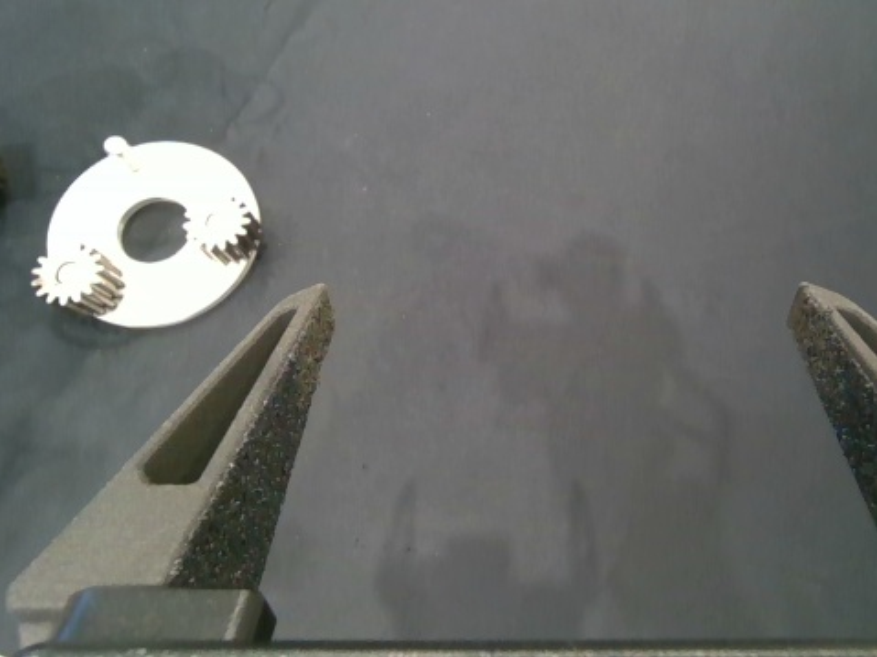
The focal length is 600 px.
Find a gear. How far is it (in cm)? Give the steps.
Pixel: (77, 282)
Opposite edges: (69, 307), (87, 247)
Apparent size = √((87 − 69)² + (307 − 247)²) = 63 px
Physical size ≈ 3.9 cm
Depth = focal length × physical size / apparent size = 600 × 3.9 / 63 = 37.1 cm
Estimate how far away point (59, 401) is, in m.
0.38
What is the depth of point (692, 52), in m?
0.49
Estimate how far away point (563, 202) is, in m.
0.44
